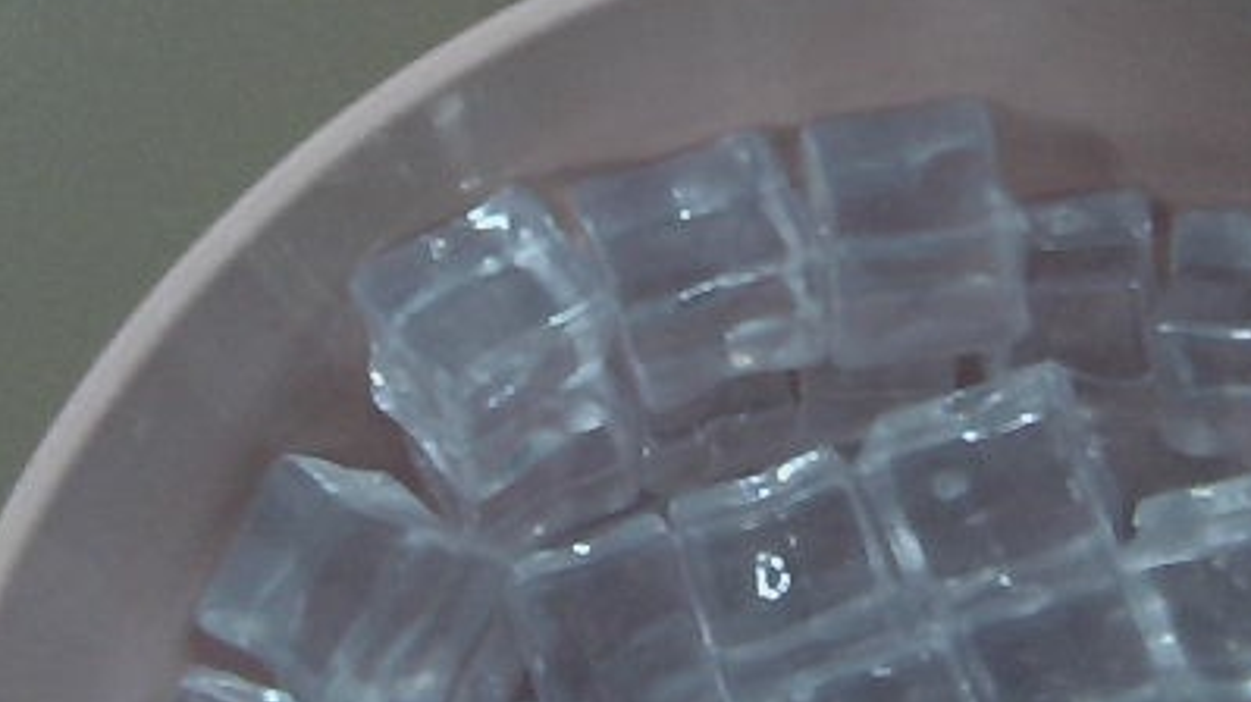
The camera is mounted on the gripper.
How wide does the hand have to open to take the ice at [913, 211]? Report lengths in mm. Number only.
23

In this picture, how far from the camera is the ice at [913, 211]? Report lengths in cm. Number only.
16.4

